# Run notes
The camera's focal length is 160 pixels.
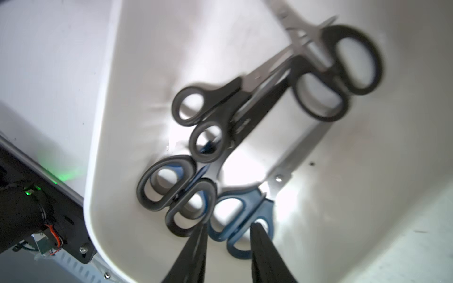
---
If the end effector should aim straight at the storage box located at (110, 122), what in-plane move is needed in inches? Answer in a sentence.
For the TCP to aim directly at the storage box located at (110, 122), the required in-plane correction is 2.8 inches to the left and 2.1 inches up.
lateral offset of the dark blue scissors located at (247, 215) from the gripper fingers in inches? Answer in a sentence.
Taken left-right from the claw, the dark blue scissors located at (247, 215) is located 0.8 inches to the right.
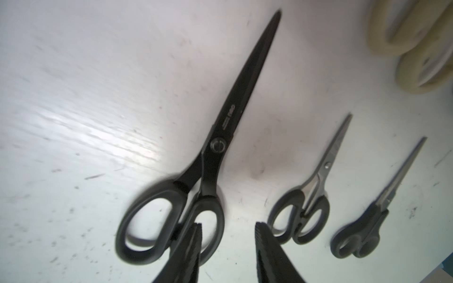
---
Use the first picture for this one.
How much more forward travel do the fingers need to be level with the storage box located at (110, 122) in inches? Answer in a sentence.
The approach depth from the fingertips to the storage box located at (110, 122) is about 1.1 inches.
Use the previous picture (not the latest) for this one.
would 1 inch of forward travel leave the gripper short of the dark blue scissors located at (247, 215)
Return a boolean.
True
